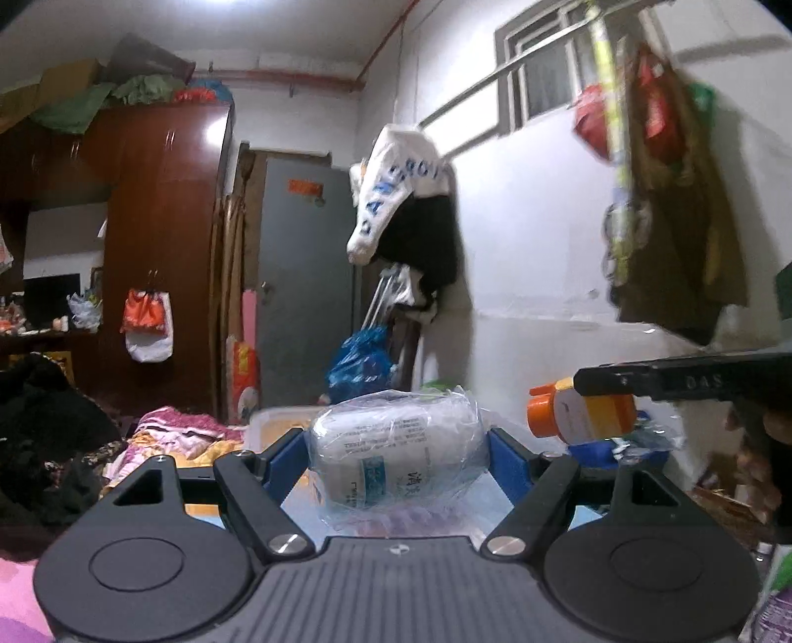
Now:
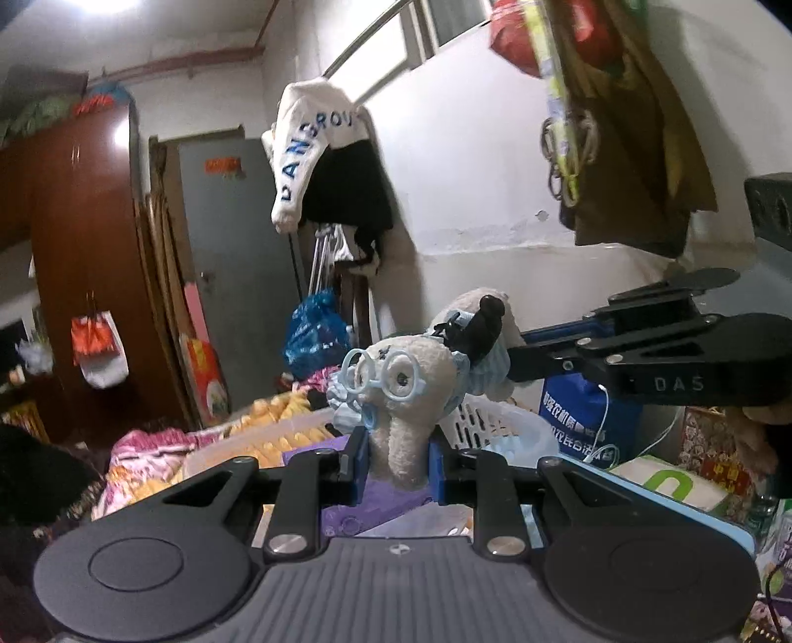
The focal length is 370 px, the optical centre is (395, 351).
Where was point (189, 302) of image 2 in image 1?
[244, 307]
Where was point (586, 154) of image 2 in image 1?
[639, 240]
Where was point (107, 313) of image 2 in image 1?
[165, 294]
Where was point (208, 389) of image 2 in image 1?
[242, 393]
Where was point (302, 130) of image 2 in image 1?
[392, 172]
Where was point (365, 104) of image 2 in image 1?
[452, 160]
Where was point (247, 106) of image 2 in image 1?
[339, 136]
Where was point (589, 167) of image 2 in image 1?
[640, 251]
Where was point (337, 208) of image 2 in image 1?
[409, 252]
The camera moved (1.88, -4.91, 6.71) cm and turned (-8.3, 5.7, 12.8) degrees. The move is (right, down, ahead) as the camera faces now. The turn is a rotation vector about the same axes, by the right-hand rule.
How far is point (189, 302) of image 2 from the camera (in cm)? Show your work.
Match in image 1: (244, 307)
Lens distortion: too large to triangulate
Estimated depth ≈ 233.5 cm
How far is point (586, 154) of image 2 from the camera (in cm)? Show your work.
Match in image 1: (639, 240)
Lens distortion: too large to triangulate
Estimated depth ≈ 41.6 cm
